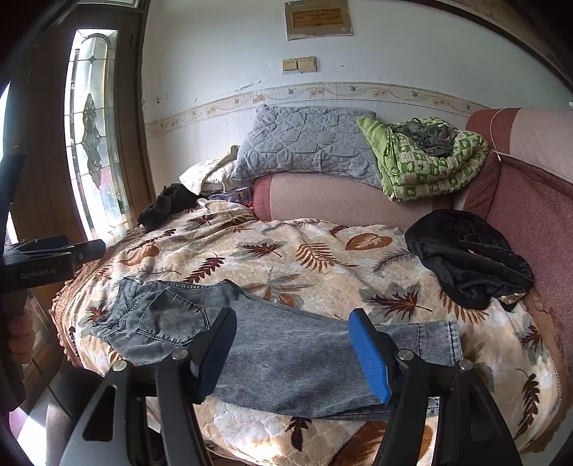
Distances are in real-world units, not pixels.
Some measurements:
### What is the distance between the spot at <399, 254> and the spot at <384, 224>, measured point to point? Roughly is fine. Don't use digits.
Two hundred twenty-four millimetres.

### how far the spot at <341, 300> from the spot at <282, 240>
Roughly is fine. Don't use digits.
Three hundred seven millimetres.

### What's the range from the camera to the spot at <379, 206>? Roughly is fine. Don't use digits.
Seven hundred thirty-five millimetres.

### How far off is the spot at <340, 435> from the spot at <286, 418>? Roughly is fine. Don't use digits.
Seventy-four millimetres.

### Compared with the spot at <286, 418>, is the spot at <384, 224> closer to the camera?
No.

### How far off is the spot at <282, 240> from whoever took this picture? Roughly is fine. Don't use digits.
Six hundred seventy-six millimetres.

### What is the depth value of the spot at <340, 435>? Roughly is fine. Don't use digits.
Two hundred one millimetres.

